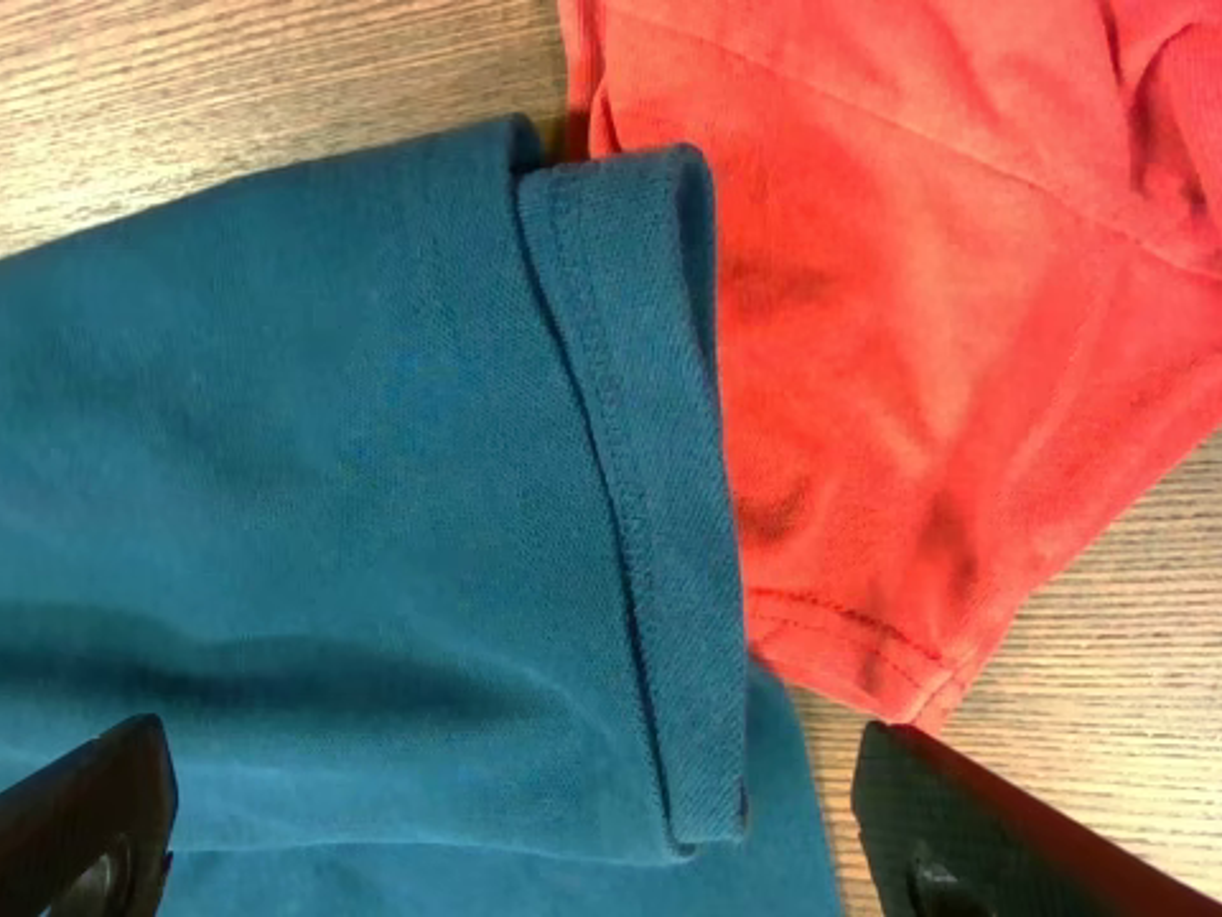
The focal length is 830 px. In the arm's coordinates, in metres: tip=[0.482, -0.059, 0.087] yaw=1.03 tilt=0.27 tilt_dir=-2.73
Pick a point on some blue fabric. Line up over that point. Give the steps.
Blue fabric: pixel (248, 469)
Going straight down, the gripper lands at: (607, 553)
Offset right in the image ≈ -0.085 m
Offset up in the image ≈ 0.005 m
Image right, in the arm's axes = (cos(yaw), sin(yaw)) = (cos(1.03), sin(1.03)) = (0.515, 0.857)
Image up, in the arm's axes = (-sin(yaw), cos(yaw)) = (-0.857, 0.515)
Move = offset right · image right + offset up · image up = -0.085 · (0.515, 0.857) + 0.005 · (-0.857, 0.515) = (-0.048, -0.070) m
New position = tip + move = (0.482, -0.059) + (-0.048, -0.070) = (0.434, -0.129) m
Length of the move = √((-0.048)² + (-0.070)²) = 0.085 m
Lined up to begin with (within 0.02 m)? 0.085 ≥ 0.02, so no
